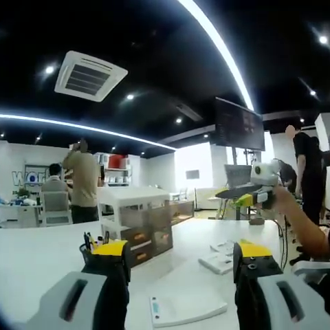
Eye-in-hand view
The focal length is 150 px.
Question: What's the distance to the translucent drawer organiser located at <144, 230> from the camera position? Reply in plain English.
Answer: From where the picture was taken, the translucent drawer organiser located at <144, 230> is about 1.4 feet away.

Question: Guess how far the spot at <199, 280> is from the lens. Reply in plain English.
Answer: Along the camera's viewing axis, the spot at <199, 280> is 0.9 feet out.

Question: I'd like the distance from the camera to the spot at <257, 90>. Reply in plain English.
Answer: The camera sees the spot at <257, 90> at a depth of 7.8 feet.

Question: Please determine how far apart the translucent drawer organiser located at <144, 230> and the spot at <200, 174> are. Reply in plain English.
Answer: The direct distance between the translucent drawer organiser located at <144, 230> and the spot at <200, 174> works out to 16.6 feet.

